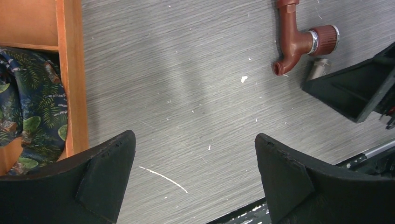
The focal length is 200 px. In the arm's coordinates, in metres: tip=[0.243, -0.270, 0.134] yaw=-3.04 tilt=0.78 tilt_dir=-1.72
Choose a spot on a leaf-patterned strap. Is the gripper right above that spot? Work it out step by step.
Leaf-patterned strap: at (32, 107)
Spot straight below the gripper: (173, 115)
Error right in the image ~ -0.124 m
Error up in the image ~ 0.022 m
Image right, in the arm's axes = (cos(yaw), sin(yaw)) = (cos(-3.04), sin(-3.04)) = (-0.995, -0.101)
Image up, in the arm's axes = (-sin(yaw), cos(yaw)) = (0.101, -0.995)
Move = error right * image right + error up * image up = -0.124 * (-0.995, -0.101) + 0.022 * (0.101, -0.995) = (0.126, -0.009) m
Goal = tip + move = (0.243, -0.270) + (0.126, -0.009) = (0.369, -0.279) m
Length of the move = sqrt(0.126**2 + (-0.009)**2) = 0.126 m
Lined up (within 0.02 m)? 0.126 >= 0.02, so no
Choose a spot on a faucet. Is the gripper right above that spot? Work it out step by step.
Faucet: at (298, 39)
Spot straight below the gripper: (173, 115)
Error right in the image ~ 0.157 m
Error up in the image ~ 0.098 m
Image right, in the arm's axes = (cos(yaw), sin(yaw)) = (cos(-3.04), sin(-3.04)) = (-0.995, -0.101)
Image up, in the arm's axes = (-sin(yaw), cos(yaw)) = (0.101, -0.995)
Move = error right * image right + error up * image up = 0.157 * (-0.995, -0.101) + 0.098 * (0.101, -0.995) = (-0.146, -0.113) m
Goal = tip + move = (0.243, -0.270) + (-0.146, -0.113) = (0.097, -0.383) m
Length of the move = sqrt((-0.146)**2 + (-0.113)**2) = 0.185 m
Lined up (within 0.02 m)? 0.185 >= 0.02, so no
